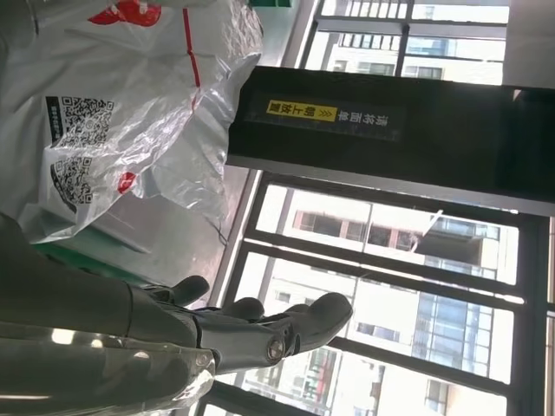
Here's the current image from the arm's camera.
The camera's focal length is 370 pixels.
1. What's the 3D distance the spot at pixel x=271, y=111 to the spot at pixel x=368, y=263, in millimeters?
2779 mm
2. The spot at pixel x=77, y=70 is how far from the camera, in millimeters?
217 mm
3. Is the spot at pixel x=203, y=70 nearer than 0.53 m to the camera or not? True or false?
true
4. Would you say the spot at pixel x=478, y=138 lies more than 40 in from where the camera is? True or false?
false
